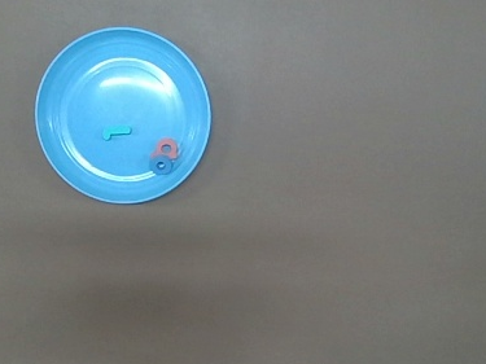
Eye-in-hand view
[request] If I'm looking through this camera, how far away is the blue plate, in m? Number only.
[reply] 0.583
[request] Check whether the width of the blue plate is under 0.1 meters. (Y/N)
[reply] N
